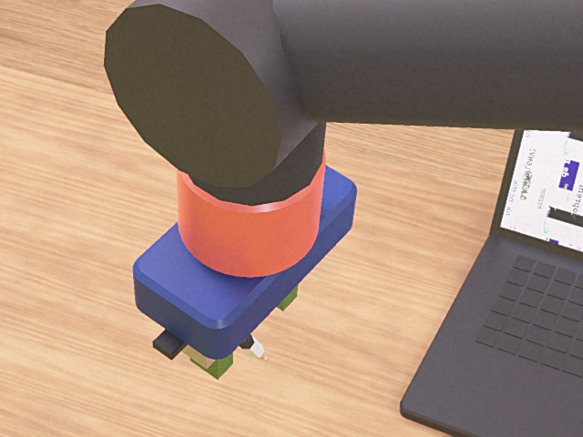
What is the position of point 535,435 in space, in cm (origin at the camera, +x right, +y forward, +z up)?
(19.2, 97.5, -17.1)

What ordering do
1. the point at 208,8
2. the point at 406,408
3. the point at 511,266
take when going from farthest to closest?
1. the point at 511,266
2. the point at 406,408
3. the point at 208,8

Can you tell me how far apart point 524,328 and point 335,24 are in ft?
2.11

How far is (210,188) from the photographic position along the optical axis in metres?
0.55

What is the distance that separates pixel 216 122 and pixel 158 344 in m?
0.16

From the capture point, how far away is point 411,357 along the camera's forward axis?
1051 millimetres

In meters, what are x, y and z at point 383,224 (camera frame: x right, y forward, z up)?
(0.086, 1.167, -0.006)

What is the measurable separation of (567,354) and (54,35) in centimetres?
193.3

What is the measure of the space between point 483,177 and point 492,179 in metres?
0.02

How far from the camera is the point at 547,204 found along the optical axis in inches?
43.62

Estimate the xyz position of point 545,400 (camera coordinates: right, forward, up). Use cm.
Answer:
(20.5, 100.0, -14.7)

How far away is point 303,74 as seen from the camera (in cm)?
47.2

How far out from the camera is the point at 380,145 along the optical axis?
2439mm

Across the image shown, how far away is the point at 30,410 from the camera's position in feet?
3.36

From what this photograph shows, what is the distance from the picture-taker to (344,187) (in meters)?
0.64

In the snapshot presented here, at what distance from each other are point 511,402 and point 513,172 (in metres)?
0.22

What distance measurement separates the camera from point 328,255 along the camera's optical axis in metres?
1.14

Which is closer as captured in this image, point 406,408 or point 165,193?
point 406,408

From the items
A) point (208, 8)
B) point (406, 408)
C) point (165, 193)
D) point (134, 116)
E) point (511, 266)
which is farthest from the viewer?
point (165, 193)

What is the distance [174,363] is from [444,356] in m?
0.23

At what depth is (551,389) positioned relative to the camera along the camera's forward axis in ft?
3.31

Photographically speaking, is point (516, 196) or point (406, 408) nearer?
point (406, 408)
